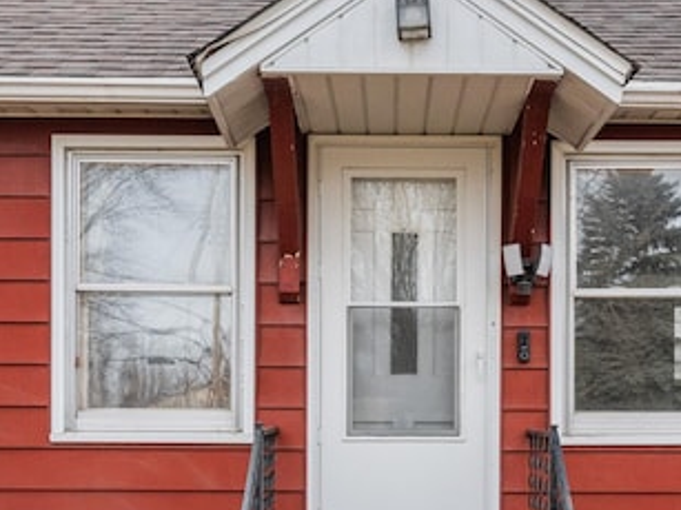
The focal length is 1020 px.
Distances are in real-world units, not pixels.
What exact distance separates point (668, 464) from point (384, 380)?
1.43 meters

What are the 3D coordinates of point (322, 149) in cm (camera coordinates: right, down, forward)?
(-8, -51, 499)

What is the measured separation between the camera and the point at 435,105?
14.6 feet

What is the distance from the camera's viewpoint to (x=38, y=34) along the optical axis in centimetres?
525

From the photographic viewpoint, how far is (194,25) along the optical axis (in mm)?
5383

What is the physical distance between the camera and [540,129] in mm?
4312

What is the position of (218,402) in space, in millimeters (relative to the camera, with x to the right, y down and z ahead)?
(-587, 715, 5010)

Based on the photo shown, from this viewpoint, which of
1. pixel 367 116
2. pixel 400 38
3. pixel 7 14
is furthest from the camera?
pixel 7 14

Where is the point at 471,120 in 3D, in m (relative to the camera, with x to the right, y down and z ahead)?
(0.61, -0.62, 4.69)

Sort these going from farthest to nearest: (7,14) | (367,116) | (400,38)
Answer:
1. (7,14)
2. (367,116)
3. (400,38)

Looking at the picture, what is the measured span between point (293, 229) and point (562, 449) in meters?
1.61

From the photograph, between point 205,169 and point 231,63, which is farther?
point 205,169

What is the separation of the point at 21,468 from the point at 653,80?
3.48 meters

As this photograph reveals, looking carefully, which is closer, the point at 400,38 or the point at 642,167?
the point at 400,38

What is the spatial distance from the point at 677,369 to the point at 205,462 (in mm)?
2338

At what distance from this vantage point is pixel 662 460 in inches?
190

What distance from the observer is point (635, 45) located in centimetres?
506

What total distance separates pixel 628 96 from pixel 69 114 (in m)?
2.60

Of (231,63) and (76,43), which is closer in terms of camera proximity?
(231,63)

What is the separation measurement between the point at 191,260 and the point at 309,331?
670 millimetres

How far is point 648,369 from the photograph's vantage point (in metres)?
4.94

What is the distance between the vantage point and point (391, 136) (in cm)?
493

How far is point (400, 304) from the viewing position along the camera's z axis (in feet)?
16.3
